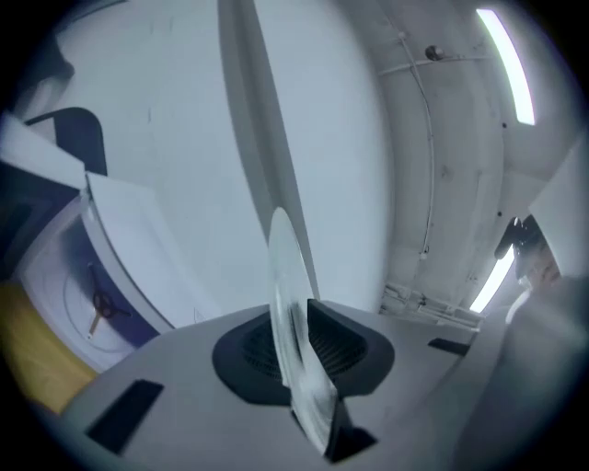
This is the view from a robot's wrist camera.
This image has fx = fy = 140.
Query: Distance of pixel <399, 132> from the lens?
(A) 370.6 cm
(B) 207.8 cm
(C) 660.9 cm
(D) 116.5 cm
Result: D
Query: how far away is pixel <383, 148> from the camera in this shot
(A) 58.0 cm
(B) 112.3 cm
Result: B
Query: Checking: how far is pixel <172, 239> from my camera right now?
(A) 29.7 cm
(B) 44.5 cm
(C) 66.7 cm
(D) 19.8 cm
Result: B
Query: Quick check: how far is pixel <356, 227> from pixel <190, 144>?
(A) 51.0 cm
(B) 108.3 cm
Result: B
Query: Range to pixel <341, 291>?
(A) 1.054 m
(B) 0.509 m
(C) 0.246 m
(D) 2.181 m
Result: A
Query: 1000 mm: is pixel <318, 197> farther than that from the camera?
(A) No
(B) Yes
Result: A
